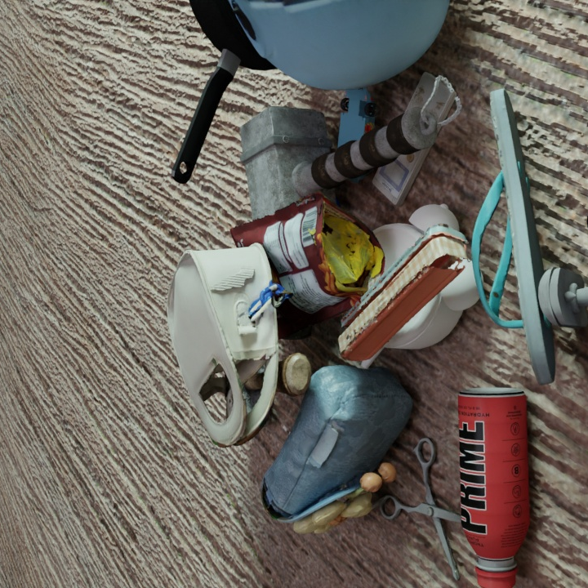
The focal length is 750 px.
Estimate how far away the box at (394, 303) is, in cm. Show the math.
Edges: (339, 354), (461, 234)
Physical size ~ 15.3 cm
Apparent size = sqrt((461 - 339)**2 + (354 - 234)**2) = 171 px
Depth = focal length * physical size / apparent size = 750 * 15.3 / 171 = 67.1 cm
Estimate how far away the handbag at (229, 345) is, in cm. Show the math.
Edges: (213, 249), (232, 445)
Physical size ~ 20.8 cm
Apparent size = sqrt((232 - 213)**2 + (445 - 249)**2) = 197 px
Depth = focal length * physical size / apparent size = 750 * 20.8 / 197 = 79.2 cm
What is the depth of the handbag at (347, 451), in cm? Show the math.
Edges: (375, 368), (302, 521)
Physical size ~ 18.0 cm
Apparent size = sqrt((375 - 302)**2 + (521 - 368)**2) = 170 px
Depth = focal length * physical size / apparent size = 750 * 18.0 / 170 = 79.4 cm
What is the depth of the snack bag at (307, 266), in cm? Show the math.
Edges: (230, 231), (382, 272)
Physical size ~ 16.2 cm
Apparent size = sqrt((382 - 230)**2 + (272 - 231)**2) = 157 px
Depth = focal length * physical size / apparent size = 750 * 16.2 / 157 = 77.4 cm
